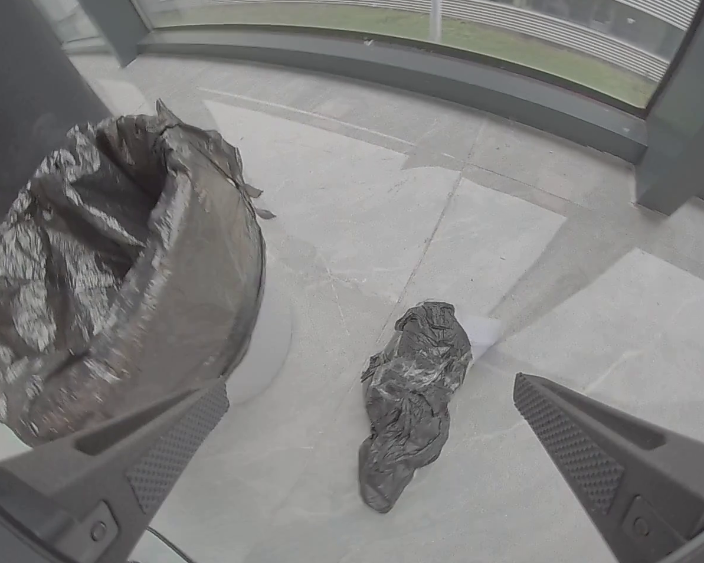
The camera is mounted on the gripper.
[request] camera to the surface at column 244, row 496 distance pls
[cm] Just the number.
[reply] 30.5
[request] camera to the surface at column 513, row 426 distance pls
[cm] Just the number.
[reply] 28.7
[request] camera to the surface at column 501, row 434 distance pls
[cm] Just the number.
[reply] 28.7
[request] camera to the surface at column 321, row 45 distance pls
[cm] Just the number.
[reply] 50.0
